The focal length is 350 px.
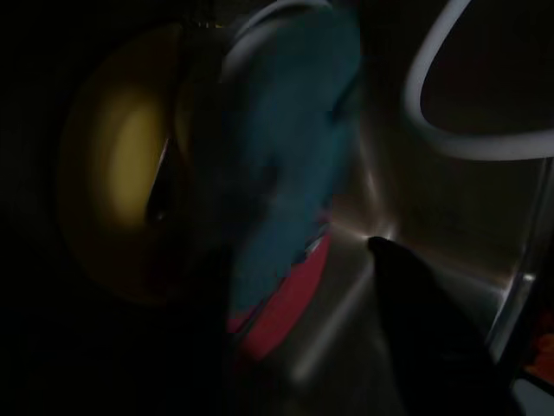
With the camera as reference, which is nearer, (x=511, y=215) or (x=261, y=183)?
(x=261, y=183)

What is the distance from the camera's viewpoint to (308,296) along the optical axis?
1.190ft

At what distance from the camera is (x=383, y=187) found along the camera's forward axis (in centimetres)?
40.7

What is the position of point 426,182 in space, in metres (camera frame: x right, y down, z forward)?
(0.161, -0.021, 0.383)

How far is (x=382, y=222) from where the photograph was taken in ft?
1.426

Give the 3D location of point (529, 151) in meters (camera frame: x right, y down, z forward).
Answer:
(0.092, -0.018, 0.128)

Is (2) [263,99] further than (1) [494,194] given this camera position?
No

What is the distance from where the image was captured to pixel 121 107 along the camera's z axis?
148 millimetres

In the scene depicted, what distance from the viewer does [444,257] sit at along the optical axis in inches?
17.30

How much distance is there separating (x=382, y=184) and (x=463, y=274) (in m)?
0.158

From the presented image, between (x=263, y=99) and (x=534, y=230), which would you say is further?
(x=534, y=230)

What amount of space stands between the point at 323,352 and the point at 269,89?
0.333 m

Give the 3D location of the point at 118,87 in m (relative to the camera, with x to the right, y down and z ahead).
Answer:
(-0.067, -0.047, 0.147)

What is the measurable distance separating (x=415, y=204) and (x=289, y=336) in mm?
211

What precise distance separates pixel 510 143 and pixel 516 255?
31.7cm

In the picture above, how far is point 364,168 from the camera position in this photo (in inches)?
15.05

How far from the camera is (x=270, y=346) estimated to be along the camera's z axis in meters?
0.333

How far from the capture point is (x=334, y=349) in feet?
1.278

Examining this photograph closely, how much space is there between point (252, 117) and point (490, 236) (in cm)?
36.3

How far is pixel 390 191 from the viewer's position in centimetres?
41.2

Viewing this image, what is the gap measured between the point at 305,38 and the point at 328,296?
312mm
